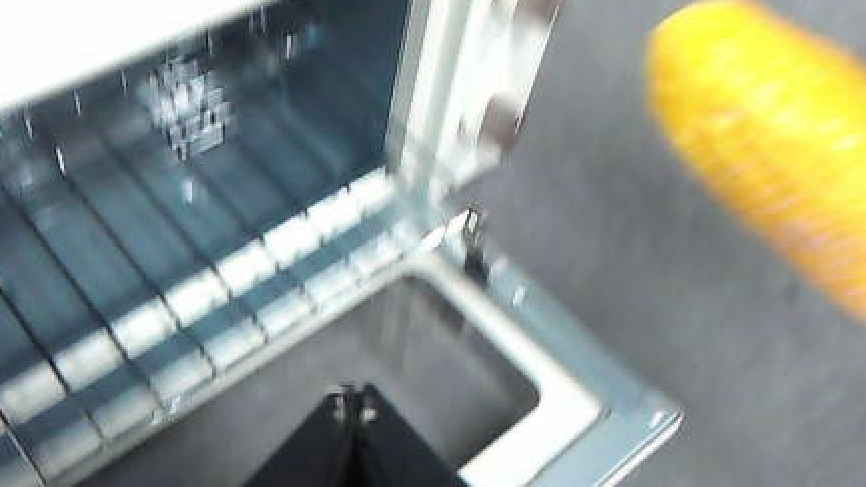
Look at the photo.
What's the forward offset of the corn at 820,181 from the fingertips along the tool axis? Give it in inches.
4.2 inches
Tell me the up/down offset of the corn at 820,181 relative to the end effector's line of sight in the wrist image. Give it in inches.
0.2 inches up
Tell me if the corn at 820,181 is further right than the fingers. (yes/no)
yes
